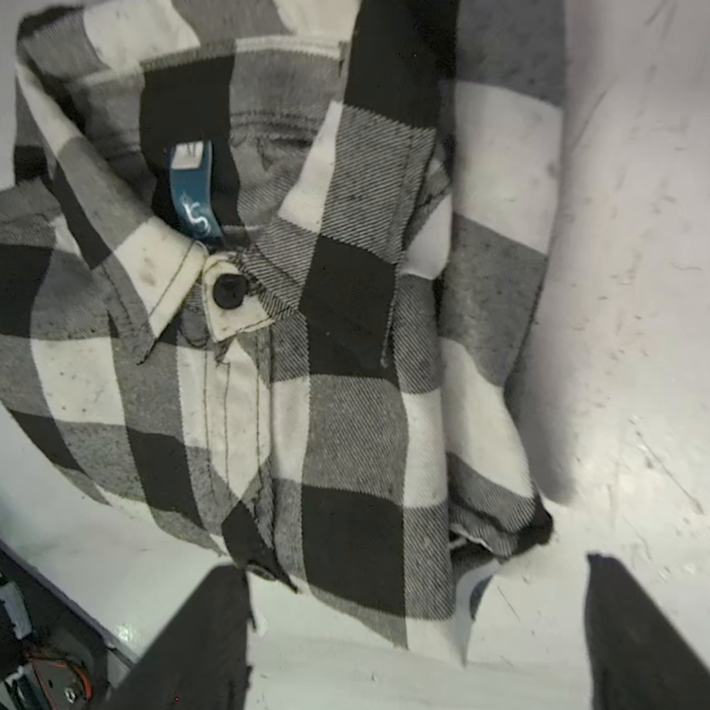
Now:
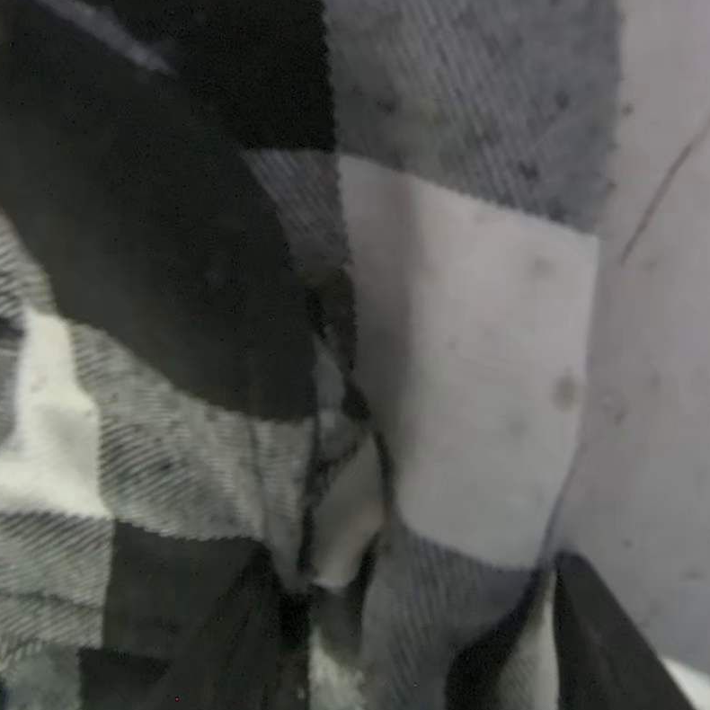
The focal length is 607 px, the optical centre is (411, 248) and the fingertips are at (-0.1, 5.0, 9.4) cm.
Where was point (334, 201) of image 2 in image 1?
[452, 102]
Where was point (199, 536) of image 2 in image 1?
[356, 243]
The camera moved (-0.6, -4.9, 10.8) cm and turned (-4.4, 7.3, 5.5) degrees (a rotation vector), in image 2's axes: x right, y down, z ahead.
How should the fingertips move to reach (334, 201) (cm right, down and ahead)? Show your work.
In image 1: (452, 102)
Lens distortion: small, but non-square pixels can throw off triangulation
Depth by eye ≈ 7.8 cm
Right of the camera = (x - centre x) × depth / focal length = (334 - 411) × 7.8 / 607 = -1.0 cm
Down from the camera = (y - centre y) × depth / focal length = (201 - 248) × 7.8 / 607 = -0.6 cm
From the fingertips = (right, down, depth) - fingertips = (-1.0, -0.6, 7.8) - (-0.1, 5.0, 9.4) = (-0.9, -5.6, -1.6) cm
Between the fingers? no
